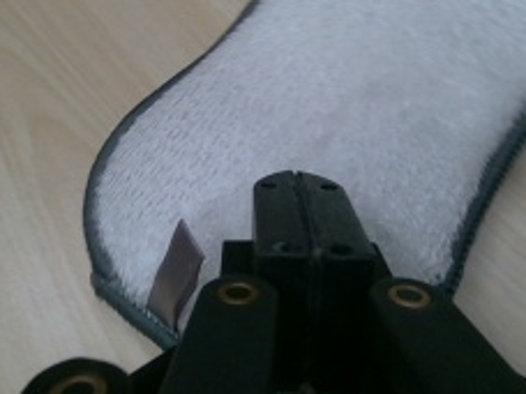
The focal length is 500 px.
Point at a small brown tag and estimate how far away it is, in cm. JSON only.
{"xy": [174, 284], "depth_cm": 10.9}
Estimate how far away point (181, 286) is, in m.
0.108
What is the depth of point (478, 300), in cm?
11.9
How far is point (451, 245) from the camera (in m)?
0.123
